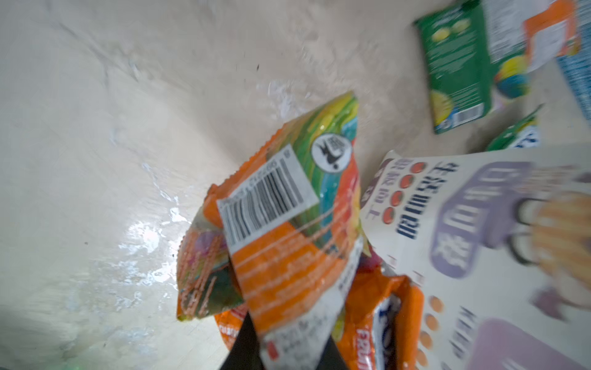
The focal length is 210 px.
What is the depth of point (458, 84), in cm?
26.6
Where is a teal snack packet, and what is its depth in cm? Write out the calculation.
Position in the image: (452, 30)
Opposite edges: (428, 71), (489, 60)
Size in the image = sqrt((489 - 428)^2 + (71 - 60)^2) = 62 px
Real size: about 7.7 cm
Depth = focal length * real size / size in the image = 210 * 7.7 / 62 = 26.1 cm
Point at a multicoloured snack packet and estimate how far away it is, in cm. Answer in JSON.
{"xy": [378, 322], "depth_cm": 7.9}
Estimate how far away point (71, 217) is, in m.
0.191
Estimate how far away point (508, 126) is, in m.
0.335
